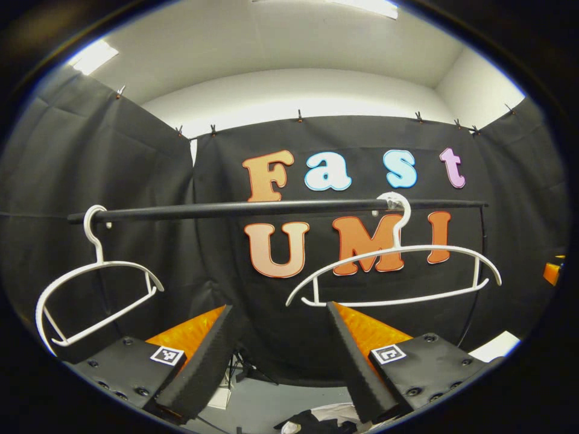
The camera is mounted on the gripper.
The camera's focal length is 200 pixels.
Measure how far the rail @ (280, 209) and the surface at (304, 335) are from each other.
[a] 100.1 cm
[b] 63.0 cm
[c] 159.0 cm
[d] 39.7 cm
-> [a]
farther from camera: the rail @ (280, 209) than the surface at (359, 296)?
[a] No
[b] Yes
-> [a]
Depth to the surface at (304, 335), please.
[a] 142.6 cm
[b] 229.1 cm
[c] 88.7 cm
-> [c]
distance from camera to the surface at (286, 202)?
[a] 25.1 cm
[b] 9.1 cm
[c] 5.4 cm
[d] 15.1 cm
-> [a]
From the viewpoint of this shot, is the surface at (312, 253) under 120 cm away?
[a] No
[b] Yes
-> [b]
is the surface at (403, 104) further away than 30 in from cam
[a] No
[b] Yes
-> [b]
